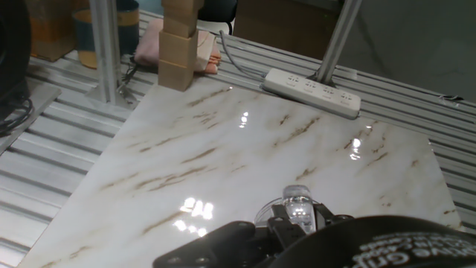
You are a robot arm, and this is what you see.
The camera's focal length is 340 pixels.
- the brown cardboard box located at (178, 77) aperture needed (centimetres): 7.1
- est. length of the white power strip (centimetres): 22.1
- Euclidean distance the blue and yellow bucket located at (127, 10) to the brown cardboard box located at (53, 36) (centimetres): 16.0
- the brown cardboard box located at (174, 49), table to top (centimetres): 11.2
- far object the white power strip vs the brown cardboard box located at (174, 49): white power strip
